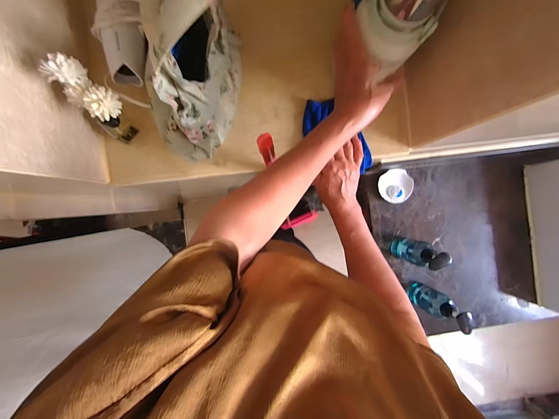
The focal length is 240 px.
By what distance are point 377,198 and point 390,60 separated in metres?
0.378

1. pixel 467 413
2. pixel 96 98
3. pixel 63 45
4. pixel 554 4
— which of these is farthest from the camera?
pixel 63 45

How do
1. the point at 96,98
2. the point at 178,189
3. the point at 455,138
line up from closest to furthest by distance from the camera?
the point at 96,98, the point at 455,138, the point at 178,189

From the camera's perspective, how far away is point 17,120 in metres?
0.279

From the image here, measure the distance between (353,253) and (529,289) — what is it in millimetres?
615

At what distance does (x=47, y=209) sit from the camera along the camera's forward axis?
0.506 metres

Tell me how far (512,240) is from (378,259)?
55.8 cm

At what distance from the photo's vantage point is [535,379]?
3.453 ft

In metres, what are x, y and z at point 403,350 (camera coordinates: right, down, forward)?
(0.124, 0.141, 0.243)

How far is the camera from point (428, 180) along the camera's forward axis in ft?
2.199

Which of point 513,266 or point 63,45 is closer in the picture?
point 63,45

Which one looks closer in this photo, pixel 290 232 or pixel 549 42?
pixel 549 42

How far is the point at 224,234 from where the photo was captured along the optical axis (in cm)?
27.9

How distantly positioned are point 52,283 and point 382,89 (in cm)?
76.7

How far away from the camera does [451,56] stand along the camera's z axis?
13.59 inches

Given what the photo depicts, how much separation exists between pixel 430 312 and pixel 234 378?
596 mm

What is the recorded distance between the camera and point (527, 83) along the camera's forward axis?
26.3 cm

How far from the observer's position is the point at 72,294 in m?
0.591

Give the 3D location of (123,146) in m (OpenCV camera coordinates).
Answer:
(-0.276, -0.111, 0.428)

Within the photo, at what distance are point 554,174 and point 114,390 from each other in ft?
2.982

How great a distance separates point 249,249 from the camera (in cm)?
30.6

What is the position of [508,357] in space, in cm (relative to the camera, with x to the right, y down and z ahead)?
(102.4, 66.1, 108.5)

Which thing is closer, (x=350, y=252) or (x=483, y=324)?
(x=350, y=252)
